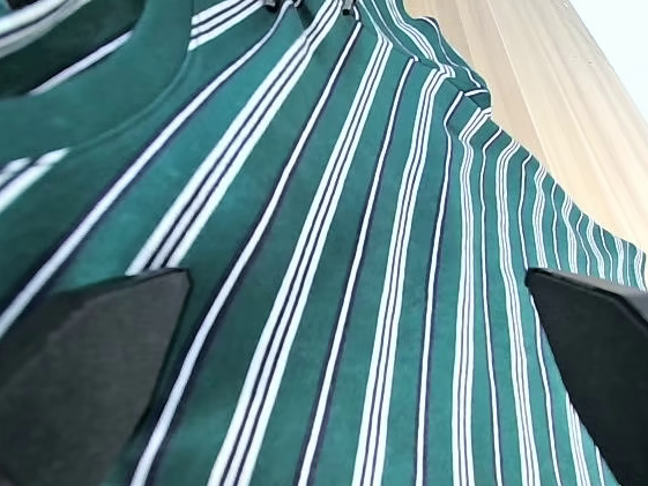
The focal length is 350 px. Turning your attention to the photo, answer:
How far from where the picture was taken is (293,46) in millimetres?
183

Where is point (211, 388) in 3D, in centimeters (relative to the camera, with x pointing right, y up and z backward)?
(-3.3, -4.3, -10.4)

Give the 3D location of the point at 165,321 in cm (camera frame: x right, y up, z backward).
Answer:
(-3.5, -1.8, -7.8)

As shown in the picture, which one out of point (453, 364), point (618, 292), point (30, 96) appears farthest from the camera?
point (453, 364)

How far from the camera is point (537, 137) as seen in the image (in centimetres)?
33.1

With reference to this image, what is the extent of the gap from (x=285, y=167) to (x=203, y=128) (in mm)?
35

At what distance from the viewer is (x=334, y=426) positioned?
120 mm

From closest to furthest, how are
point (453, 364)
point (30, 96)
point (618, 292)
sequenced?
point (618, 292), point (30, 96), point (453, 364)

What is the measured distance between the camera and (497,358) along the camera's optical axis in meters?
0.18

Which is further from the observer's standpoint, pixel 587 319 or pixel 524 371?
pixel 524 371

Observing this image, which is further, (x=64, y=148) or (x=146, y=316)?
(x=64, y=148)

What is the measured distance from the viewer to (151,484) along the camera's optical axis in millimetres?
86

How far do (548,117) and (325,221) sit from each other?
34.3 cm

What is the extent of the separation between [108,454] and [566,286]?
3.76 inches

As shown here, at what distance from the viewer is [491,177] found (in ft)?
0.85

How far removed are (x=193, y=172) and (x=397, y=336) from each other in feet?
0.34

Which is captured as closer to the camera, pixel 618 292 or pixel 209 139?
pixel 618 292

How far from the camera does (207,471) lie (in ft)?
0.31

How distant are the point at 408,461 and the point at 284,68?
179mm

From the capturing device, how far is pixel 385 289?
15.7cm

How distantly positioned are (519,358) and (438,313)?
5.9 cm

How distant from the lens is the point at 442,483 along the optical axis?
0.13 metres

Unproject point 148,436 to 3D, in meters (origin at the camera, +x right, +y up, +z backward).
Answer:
(-0.046, -0.050, -0.090)
